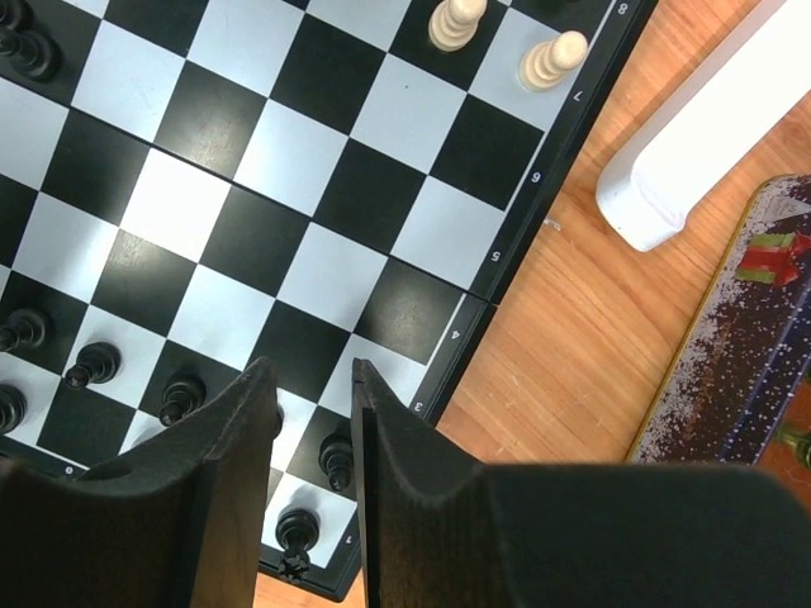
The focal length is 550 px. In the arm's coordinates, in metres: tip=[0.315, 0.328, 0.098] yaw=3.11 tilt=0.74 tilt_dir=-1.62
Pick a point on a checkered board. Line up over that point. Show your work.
Checkered board: at (266, 186)
Going straight down, the gripper lands at: (317, 333)
Gap right in the picture: about -0.018 m
Gap up in the picture: about 0.054 m
Picture right, in the arm's axes = (cos(yaw), sin(yaw)) = (cos(3.11), sin(3.11)) = (-1.000, 0.032)
Picture up, in the arm's axes = (-sin(yaw), cos(yaw)) = (-0.032, -1.000)
Move = gap right * picture right + gap up * picture up = -0.018 * (-1.000, 0.032) + 0.054 * (-0.032, -1.000) = (0.016, -0.055) m
Target = tip + move = (0.315, 0.328) + (0.016, -0.055) = (0.331, 0.273) m
Distance to move = sqrt(0.016^2 + (-0.055)^2) = 0.057 m
Lined up before the move (within 0.02 m)? 0.057 >= 0.02, so no
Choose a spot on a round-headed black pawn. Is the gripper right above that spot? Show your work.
Round-headed black pawn: at (184, 392)
Going straight down, the gripper lands at: (317, 333)
Gap right in the picture: about -0.049 m
Gap up in the picture: about -0.022 m
Picture right, in the arm's axes = (cos(yaw), sin(yaw)) = (cos(3.11), sin(3.11)) = (-1.000, 0.032)
Picture up, in the arm's axes = (-sin(yaw), cos(yaw)) = (-0.032, -1.000)
Move = gap right * picture right + gap up * picture up = -0.049 * (-1.000, 0.032) + (-0.022) * (-0.032, -1.000) = (0.050, 0.020) m
Target = tip + move = (0.315, 0.328) + (0.050, 0.020) = (0.365, 0.348) m
Distance to move = sqrt(0.050^2 + 0.020^2) = 0.054 m
Lined up (within 0.02 m)? 0.054 >= 0.02, so no
